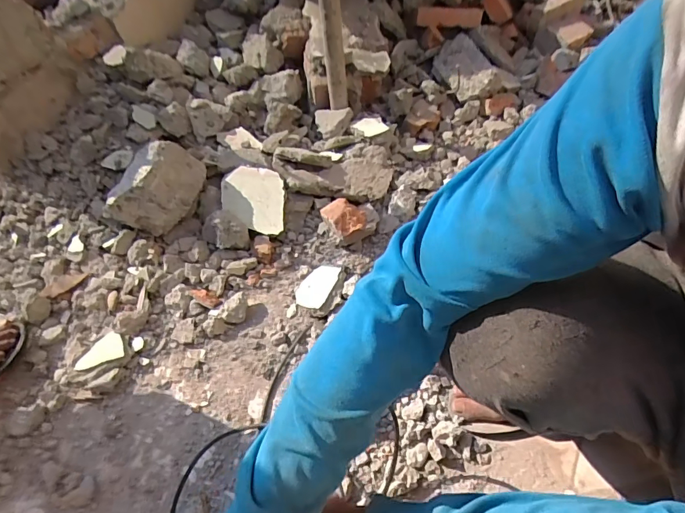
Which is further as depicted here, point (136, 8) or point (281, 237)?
point (136, 8)

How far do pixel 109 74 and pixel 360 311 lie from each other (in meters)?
1.063

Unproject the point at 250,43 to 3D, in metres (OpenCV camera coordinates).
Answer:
(-0.247, -0.571, 1.149)

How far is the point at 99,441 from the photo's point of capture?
26.62 inches

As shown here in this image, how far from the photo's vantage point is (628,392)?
29.9 cm

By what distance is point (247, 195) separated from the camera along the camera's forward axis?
0.887m

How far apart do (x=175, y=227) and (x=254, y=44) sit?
0.565 meters

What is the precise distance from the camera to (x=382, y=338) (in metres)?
0.311

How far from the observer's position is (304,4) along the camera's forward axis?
1171 millimetres

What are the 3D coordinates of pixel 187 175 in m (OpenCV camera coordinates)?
(-0.318, -0.166, 0.881)

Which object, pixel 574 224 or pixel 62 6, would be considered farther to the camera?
pixel 62 6

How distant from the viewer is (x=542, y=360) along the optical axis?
273 mm

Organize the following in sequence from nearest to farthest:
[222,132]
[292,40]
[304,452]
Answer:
[304,452] → [222,132] → [292,40]

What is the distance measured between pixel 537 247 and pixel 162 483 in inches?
25.01

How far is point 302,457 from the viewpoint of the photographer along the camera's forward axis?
0.305m

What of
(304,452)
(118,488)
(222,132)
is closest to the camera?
(304,452)

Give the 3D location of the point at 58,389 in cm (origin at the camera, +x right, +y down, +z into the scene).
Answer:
(-48.0, 22.4, 72.6)

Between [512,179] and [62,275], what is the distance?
884mm

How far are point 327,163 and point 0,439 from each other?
2.468ft

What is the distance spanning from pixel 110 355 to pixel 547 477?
2.328 feet

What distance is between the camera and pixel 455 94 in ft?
3.525

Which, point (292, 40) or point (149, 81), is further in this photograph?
point (292, 40)

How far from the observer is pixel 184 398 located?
711 millimetres
